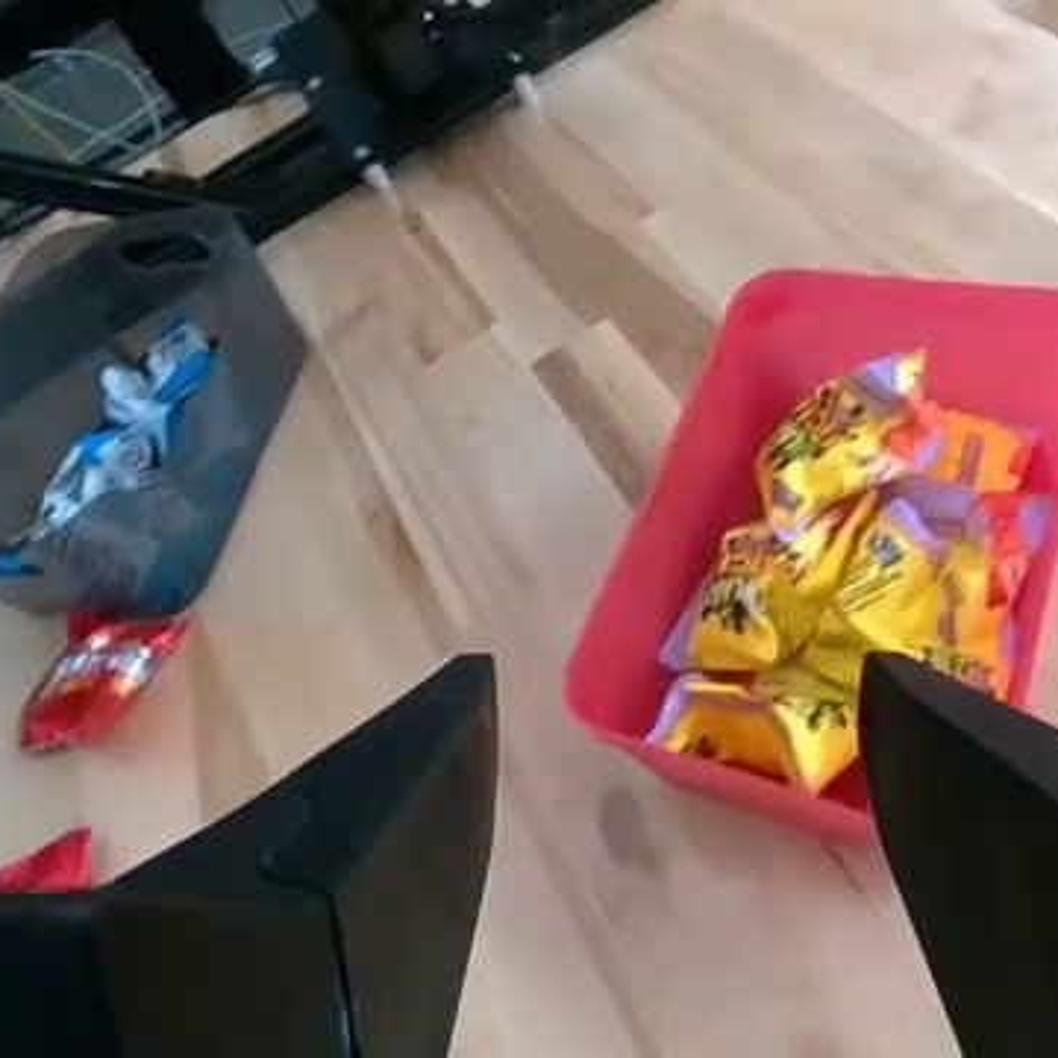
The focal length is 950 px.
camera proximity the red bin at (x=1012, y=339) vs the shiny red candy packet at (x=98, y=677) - The red bin
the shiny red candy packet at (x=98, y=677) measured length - 7 centimeters
